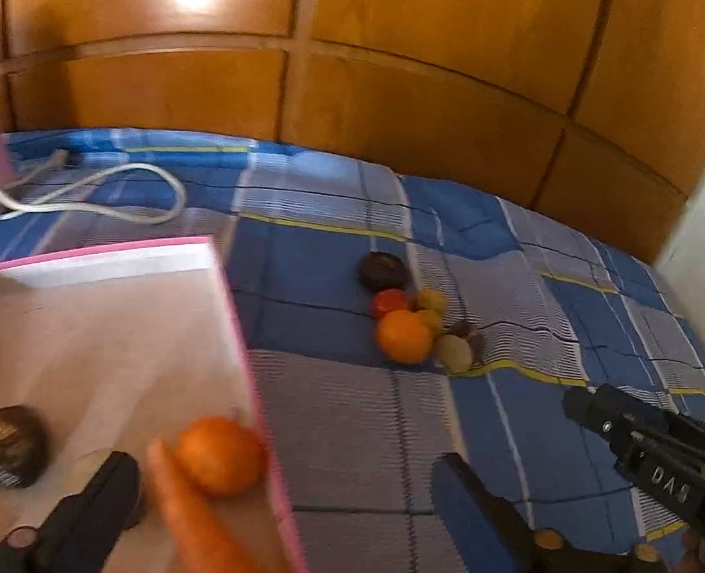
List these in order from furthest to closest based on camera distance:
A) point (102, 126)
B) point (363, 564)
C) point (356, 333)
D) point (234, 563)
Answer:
point (102, 126), point (356, 333), point (363, 564), point (234, 563)

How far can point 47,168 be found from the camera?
0.370m

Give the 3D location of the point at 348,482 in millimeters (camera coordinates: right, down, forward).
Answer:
(1, 106, 197)

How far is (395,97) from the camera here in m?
0.457

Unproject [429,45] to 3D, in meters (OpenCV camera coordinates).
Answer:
(0.105, -0.296, 0.411)

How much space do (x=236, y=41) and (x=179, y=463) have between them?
443 millimetres

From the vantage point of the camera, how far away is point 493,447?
9.42 inches

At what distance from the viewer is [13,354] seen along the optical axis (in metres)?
0.187

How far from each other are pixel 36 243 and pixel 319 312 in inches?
10.62

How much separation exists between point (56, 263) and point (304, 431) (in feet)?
0.713

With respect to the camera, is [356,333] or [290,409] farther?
[356,333]

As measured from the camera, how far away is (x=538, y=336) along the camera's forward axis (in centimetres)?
34.1

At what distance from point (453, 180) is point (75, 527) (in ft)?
1.848

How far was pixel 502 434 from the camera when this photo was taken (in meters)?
0.250

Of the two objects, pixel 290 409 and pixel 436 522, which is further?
pixel 290 409

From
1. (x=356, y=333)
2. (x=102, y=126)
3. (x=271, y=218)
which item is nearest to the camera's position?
(x=356, y=333)

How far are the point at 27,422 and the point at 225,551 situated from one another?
123 millimetres

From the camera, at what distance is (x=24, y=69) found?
32.2 centimetres

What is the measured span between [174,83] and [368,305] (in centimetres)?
35.6

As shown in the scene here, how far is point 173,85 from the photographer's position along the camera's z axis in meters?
0.400

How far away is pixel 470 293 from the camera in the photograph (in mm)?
364

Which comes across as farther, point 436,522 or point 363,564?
point 436,522

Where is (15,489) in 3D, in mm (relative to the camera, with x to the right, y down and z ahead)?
(-174, 102, 128)
